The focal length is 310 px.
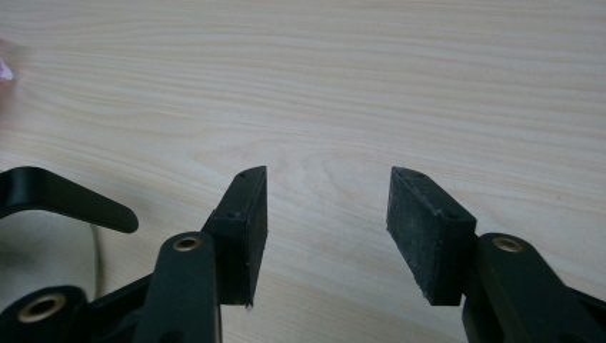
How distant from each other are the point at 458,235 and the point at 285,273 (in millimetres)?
105

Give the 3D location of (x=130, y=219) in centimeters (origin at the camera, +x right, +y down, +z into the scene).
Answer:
(-9.0, 2.5, 16.2)

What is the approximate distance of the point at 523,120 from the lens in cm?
17.8

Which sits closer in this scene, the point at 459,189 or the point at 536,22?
the point at 459,189

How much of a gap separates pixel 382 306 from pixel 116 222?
0.134 m

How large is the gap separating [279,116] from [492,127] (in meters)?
0.131

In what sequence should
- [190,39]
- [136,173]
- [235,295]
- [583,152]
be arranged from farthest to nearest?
[190,39], [136,173], [583,152], [235,295]

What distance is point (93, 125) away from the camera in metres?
0.240

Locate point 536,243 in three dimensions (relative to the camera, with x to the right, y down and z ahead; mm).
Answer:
(110, 34, 145)

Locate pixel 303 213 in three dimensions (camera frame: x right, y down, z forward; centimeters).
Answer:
(0.1, 2.4, 17.3)

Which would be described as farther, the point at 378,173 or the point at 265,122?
the point at 265,122

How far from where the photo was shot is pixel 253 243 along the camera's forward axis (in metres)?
0.079

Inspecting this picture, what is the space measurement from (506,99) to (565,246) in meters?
0.091

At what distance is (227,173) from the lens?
0.639ft

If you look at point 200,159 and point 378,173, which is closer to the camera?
point 378,173

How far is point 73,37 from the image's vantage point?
31.1 centimetres

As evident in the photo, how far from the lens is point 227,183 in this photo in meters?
0.191

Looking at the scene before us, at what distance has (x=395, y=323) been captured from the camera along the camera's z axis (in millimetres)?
139

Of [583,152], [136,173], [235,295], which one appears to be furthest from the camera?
[136,173]

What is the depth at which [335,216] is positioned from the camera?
0.169m

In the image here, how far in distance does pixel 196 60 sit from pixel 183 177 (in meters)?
0.113

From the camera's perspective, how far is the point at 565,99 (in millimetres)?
181
